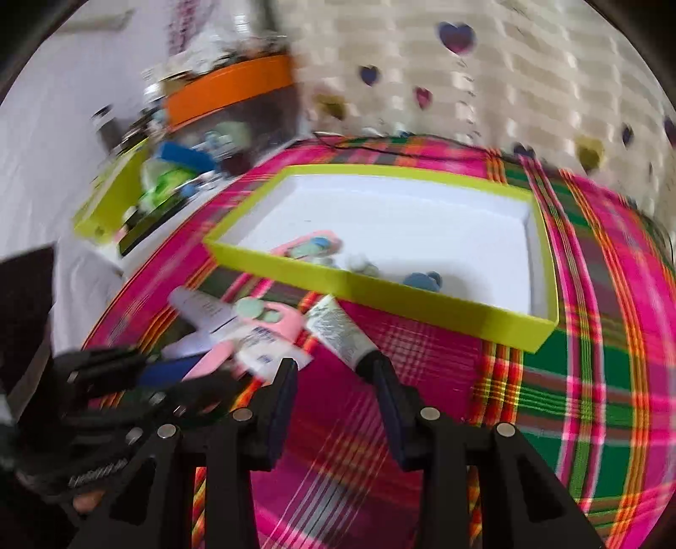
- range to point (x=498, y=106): 28 centimeters
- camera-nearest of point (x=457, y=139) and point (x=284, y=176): Point (x=284, y=176)
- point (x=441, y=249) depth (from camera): 20 centimeters
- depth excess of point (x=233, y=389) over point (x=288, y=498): 3 centimeters
